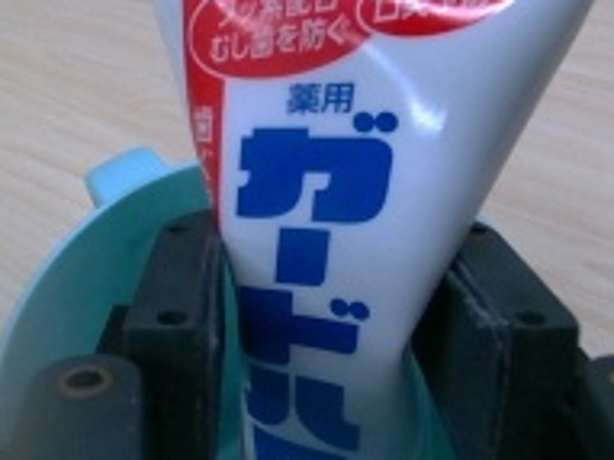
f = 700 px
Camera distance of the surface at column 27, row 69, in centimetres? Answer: Approximately 33.8 centimetres.
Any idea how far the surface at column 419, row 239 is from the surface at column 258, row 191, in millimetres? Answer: Roughly 18 millimetres.
